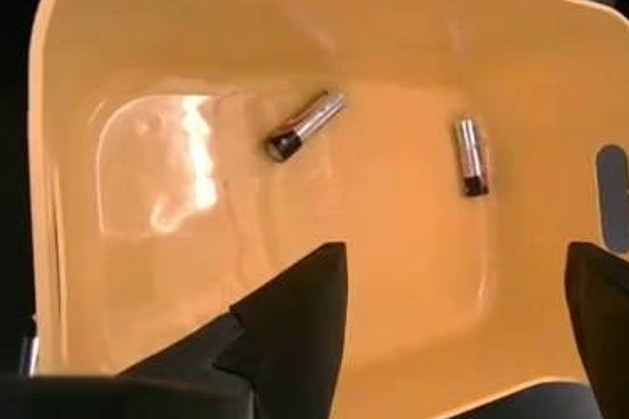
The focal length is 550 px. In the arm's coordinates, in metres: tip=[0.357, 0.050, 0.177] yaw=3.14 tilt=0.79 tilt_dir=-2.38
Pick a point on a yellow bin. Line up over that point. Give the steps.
Yellow bin: pixel (224, 10)
Where the gripper would land: (193, 261)
Offset right in the image ≈ -0.014 m, after correcting for the viewing angle (in raw pixels, the point is right of the landing spot)
Offset up in the image ≈ 0.091 m
Image right, in the arm's axes = (cos(yaw), sin(yaw)) = (cos(3.14), sin(3.14)) = (-1.000, 0.002)
Image up, in the arm's axes = (-sin(yaw), cos(yaw)) = (-0.002, -1.000)
Move = offset right · image right + offset up · image up = -0.014 · (-1.000, 0.002) + 0.091 · (-0.002, -1.000) = (0.014, -0.091) m
Goal = tip + move = (0.357, 0.050) + (0.014, -0.091) = (0.371, -0.041) m
Length of the move = √(0.014² + (-0.091)²) = 0.092 m
Lined up to begin with (within 0.02 m)? 0.092 ≥ 0.02, so no
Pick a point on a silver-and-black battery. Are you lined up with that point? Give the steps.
Silver-and-black battery: pixel (471, 153)
Where the gripper would land: (193, 261)
Offset right in the image ≈ 0.164 m
Offset up in the image ≈ 0.066 m
Image right, in the arm's axes = (cos(yaw), sin(yaw)) = (cos(3.14), sin(3.14)) = (-1.000, 0.002)
Image up, in the arm's axes = (-sin(yaw), cos(yaw)) = (-0.002, -1.000)
Move = offset right · image right + offset up · image up = 0.164 · (-1.000, 0.002) + 0.066 · (-0.002, -1.000) = (-0.164, -0.066) m
Goal = tip + move = (0.357, 0.050) + (-0.164, -0.066) = (0.193, -0.016) m
Length of the move = √((-0.164)² + (-0.066)²) = 0.177 m
Lined up (within 0.02 m)? 0.177 ≥ 0.02, so no
